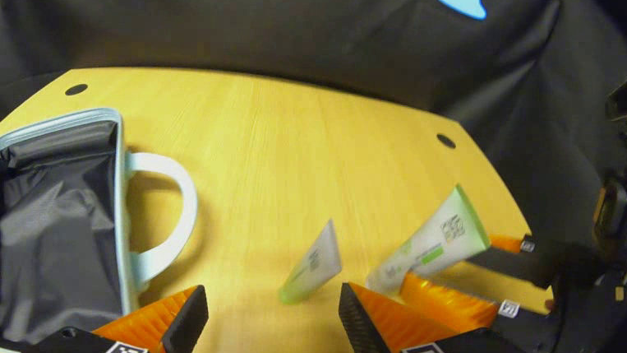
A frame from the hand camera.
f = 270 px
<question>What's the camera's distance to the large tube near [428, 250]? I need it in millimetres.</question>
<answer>About 186 millimetres.</answer>
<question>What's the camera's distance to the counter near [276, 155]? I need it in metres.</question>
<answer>0.377 metres, roughly.</answer>
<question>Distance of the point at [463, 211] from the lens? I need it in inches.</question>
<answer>I'd estimate 6.4 inches.</answer>
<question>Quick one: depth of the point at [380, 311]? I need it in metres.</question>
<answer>Maybe 0.107 metres.</answer>
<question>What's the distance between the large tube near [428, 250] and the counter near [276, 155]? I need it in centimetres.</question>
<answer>Close to 25.9 centimetres.</answer>
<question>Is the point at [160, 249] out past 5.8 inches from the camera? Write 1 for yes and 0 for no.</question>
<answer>1</answer>
